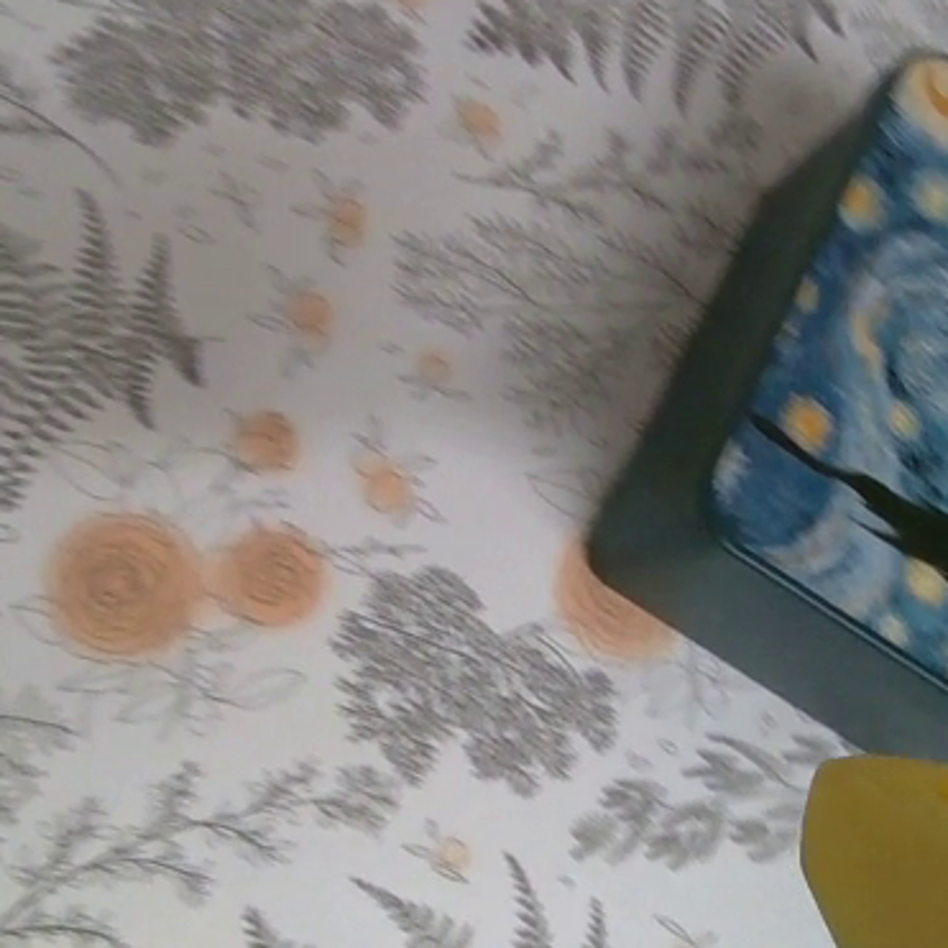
<question>Give me the side offset to the blue swirl-painted box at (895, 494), measured from the fingertips. (Unit: centimetres) Format: JSON Use signs: + is right.</question>
<answer>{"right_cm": 12.8}</answer>
<question>Guess how far the blue swirl-painted box is from the lens. (Unit: centimetres) Format: JSON</question>
<answer>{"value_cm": 24.4}</answer>
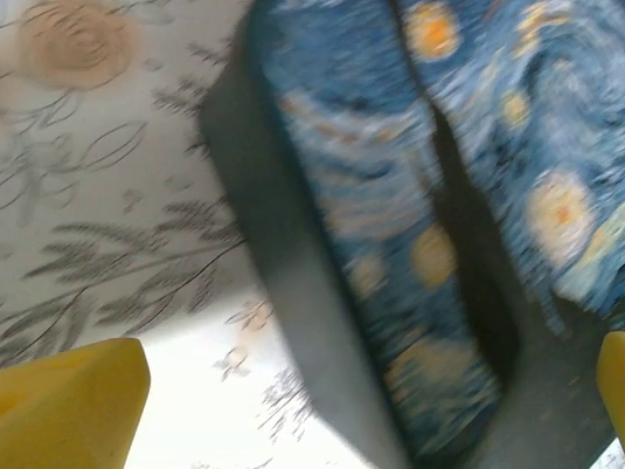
<question>Give me the side offset to the swirl-painted box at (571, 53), measured from the fingertips. (Unit: centimetres) Format: JSON Count right as positive.</question>
<answer>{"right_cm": 5.2}</answer>
<question>Guess how far the swirl-painted box is from the lens. (Unit: centimetres) Format: JSON</question>
<answer>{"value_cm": 11.7}</answer>
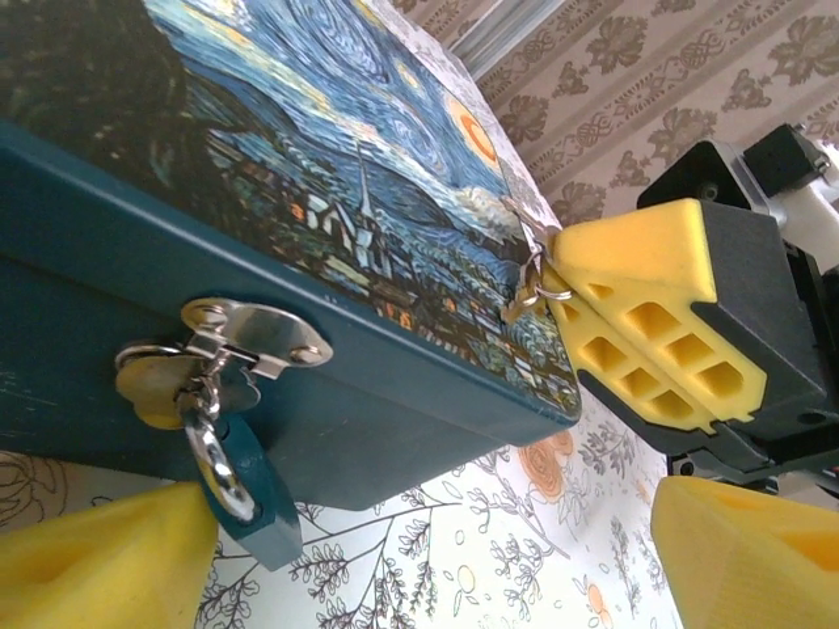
<question>Give me the side offset to the blue swirl-painted rectangular box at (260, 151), measured from the fingertips. (Unit: centimetres) Format: JSON Count right as positive.</question>
<answer>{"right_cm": -2.6}</answer>
<question>Guess how far the blue swirl-painted rectangular box is from the lens. (Unit: centimetres) Format: JSON</question>
<answer>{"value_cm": 7.5}</answer>
